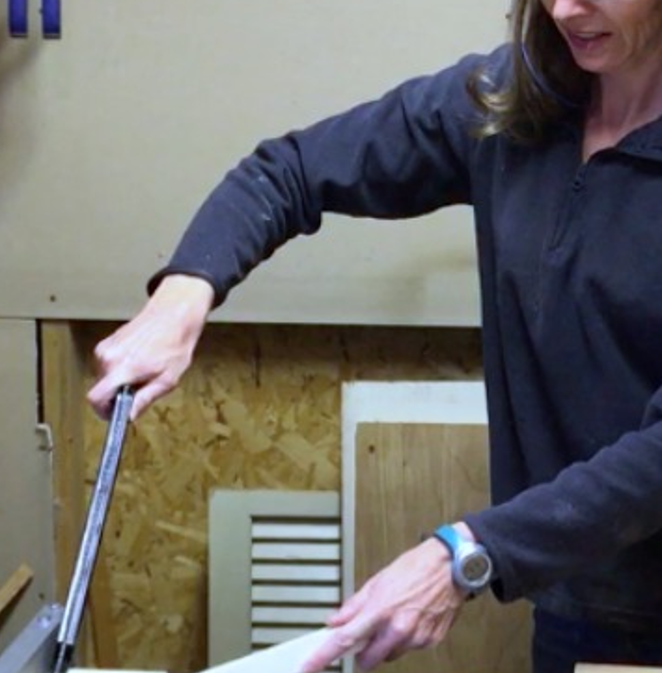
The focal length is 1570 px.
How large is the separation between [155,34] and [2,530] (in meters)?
0.79

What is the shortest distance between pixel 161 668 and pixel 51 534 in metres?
0.27

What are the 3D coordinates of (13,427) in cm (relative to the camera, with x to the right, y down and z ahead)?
(-48, 14, 237)

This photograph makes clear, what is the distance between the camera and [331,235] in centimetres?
227

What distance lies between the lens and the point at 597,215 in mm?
1459

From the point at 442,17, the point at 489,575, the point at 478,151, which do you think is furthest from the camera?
the point at 442,17

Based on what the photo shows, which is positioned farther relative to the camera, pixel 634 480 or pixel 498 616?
pixel 498 616

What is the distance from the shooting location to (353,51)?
2.22 meters

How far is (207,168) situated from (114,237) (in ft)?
0.56

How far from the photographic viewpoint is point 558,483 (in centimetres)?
134

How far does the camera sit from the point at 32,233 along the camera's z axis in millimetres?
2302

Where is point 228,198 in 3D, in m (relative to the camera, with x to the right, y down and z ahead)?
(-0.11, -0.15, 1.68)

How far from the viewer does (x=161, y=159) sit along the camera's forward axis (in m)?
2.27

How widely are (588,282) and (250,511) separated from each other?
3.43 feet

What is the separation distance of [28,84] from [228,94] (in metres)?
0.29

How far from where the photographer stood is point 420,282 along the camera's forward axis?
2261 millimetres

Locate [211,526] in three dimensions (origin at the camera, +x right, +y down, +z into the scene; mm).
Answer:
(-182, 291, 2388)

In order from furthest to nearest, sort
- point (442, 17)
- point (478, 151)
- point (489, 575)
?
point (442, 17)
point (478, 151)
point (489, 575)

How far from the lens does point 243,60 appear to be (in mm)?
2238

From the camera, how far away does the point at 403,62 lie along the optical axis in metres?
2.22

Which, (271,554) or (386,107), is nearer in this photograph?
(386,107)

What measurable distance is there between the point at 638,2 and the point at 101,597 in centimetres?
140

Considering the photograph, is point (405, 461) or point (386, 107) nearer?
point (386, 107)
